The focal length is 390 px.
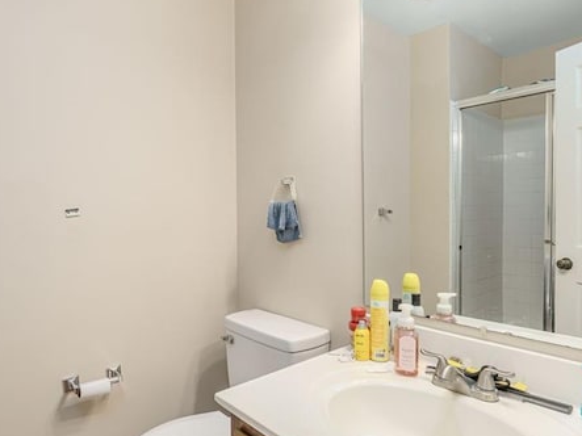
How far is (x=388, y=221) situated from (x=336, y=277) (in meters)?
0.28

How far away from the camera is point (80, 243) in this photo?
4.58 feet

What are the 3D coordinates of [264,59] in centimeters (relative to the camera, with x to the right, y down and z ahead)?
(-11, -67, 166)

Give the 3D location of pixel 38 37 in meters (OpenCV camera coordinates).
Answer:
(-0.86, -0.61, 1.31)

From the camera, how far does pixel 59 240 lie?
53.2 inches

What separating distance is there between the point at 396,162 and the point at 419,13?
451 millimetres

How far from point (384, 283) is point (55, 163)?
117cm

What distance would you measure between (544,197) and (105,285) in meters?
1.43

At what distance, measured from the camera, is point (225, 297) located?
1.81 m

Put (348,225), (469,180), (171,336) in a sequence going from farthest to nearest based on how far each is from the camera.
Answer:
1. (171,336)
2. (348,225)
3. (469,180)

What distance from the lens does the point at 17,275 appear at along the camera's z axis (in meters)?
1.27

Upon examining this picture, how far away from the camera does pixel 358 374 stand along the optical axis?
105 centimetres

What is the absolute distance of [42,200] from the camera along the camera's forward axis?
132cm

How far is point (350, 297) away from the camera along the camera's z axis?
1.36 meters

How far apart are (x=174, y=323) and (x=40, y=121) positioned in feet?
3.00

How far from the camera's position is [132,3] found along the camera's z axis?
4.98 feet

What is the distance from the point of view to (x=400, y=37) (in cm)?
125

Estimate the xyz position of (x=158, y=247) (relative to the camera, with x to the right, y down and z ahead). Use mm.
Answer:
(-545, 121, 1589)

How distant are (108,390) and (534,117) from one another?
1.59 meters

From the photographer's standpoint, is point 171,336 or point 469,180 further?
point 171,336

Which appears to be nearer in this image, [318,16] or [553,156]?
[553,156]

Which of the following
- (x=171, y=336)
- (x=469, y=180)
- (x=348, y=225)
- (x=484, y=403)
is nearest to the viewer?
(x=484, y=403)

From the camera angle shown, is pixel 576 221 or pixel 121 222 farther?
pixel 121 222
